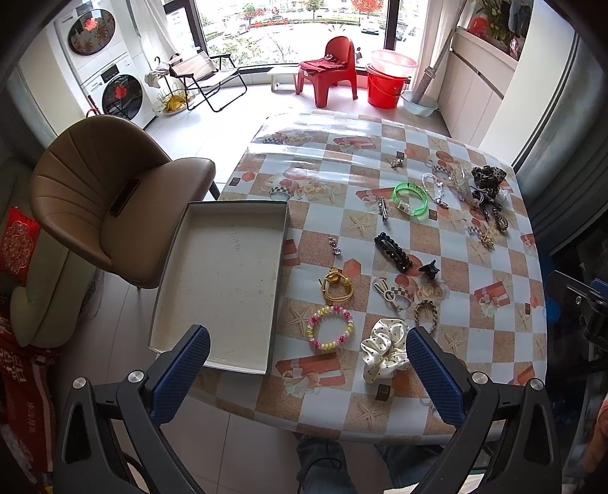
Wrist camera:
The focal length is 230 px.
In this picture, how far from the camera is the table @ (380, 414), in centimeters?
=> 28.3cm.
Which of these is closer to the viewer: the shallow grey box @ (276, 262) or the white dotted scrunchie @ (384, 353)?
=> The white dotted scrunchie.
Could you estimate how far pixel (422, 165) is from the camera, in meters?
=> 0.489m.
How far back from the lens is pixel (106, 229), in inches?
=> 24.4in.
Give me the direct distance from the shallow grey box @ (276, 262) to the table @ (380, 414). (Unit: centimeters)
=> 30.1cm.
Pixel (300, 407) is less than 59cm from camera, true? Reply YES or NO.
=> YES.
